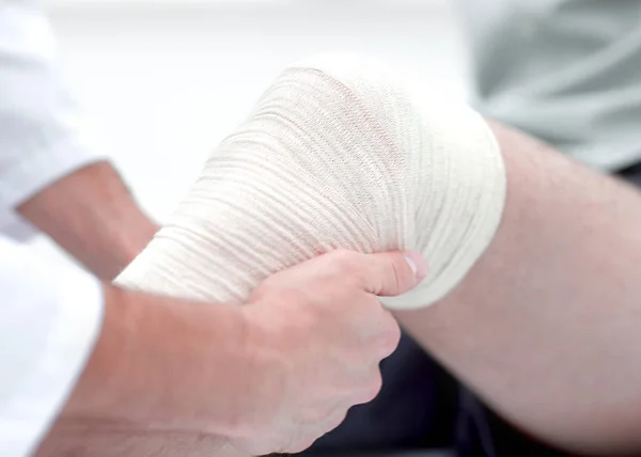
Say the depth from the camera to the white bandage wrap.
0.766 metres
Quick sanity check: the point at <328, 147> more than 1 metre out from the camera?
no
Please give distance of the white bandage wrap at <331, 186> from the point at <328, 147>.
0.024 metres
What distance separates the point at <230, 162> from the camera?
0.767 metres
